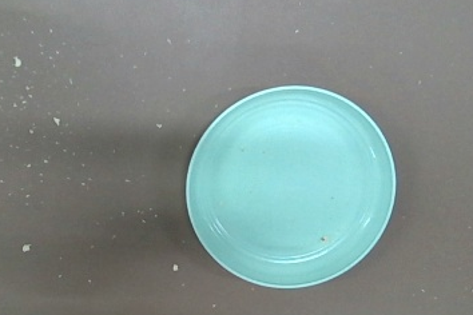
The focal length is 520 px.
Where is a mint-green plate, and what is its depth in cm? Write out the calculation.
Location: (293, 168)
Opposite edges: (217, 261), (364, 114)
Size in pixels = sqrt((364 - 217)**2 + (261 - 114)**2) = 208 px
Real size ~ 19.8 cm
Depth = focal length * real size / size in pixels = 520 * 19.8 / 208 = 49.5 cm
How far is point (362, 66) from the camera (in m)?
0.489
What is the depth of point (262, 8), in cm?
47.8
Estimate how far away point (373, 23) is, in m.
0.482
